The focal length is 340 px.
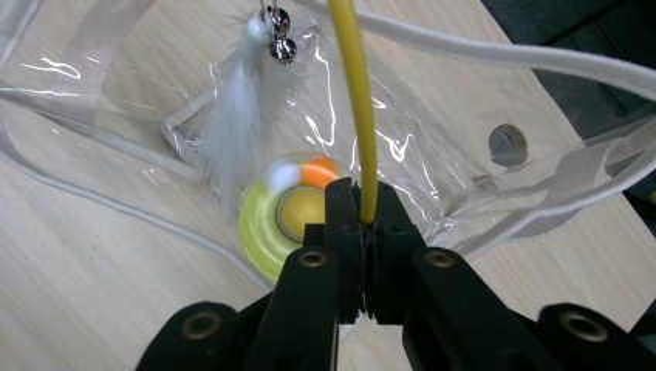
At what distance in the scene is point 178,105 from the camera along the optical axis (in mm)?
294

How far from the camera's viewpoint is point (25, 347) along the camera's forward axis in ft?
0.850

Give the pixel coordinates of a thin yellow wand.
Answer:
(356, 99)

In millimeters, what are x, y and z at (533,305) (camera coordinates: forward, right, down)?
(351, 216, 127)

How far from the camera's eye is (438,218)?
1.096ft

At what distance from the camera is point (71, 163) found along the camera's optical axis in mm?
277

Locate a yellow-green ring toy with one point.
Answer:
(259, 228)

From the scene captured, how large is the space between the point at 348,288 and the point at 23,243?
0.307 meters

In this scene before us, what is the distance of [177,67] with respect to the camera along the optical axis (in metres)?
0.297

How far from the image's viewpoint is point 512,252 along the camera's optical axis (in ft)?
1.155

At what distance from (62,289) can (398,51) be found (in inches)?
14.52

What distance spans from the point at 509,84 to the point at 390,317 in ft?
1.219

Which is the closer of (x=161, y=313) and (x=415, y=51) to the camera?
(x=161, y=313)

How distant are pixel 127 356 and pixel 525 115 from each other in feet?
1.480

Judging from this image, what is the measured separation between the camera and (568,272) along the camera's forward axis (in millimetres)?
365

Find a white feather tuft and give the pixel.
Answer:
(232, 132)

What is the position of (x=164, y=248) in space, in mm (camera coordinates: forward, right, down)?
(284, -138, 54)

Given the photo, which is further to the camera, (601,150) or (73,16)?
(73,16)

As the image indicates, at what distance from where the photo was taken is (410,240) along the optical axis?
0.259 feet

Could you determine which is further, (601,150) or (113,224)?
(113,224)
